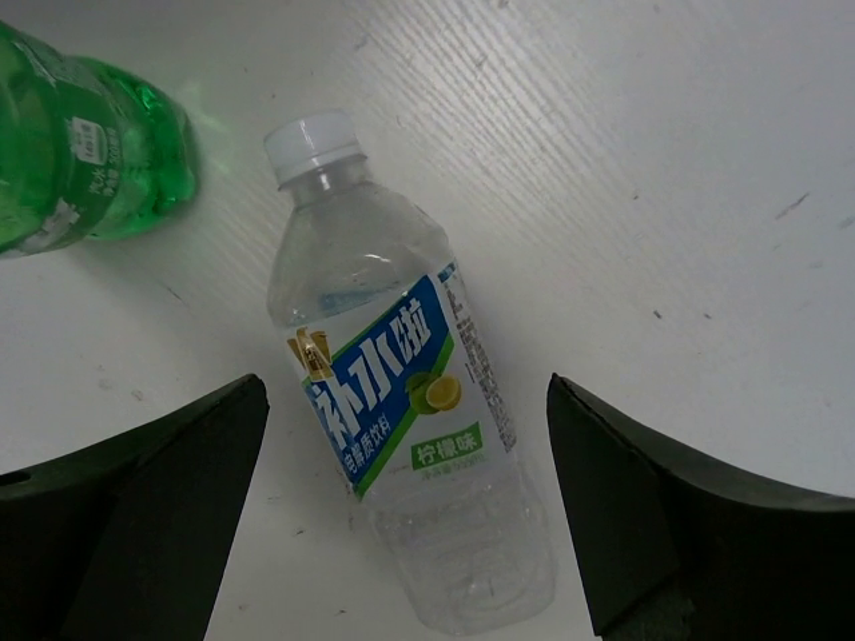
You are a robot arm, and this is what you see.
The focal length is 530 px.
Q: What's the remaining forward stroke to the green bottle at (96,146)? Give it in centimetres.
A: 4.2 cm
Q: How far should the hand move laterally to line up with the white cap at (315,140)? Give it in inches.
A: left 1.3 in
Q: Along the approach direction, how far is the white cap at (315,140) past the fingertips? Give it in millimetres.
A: 81 mm
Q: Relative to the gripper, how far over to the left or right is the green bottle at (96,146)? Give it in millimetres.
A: left 82 mm
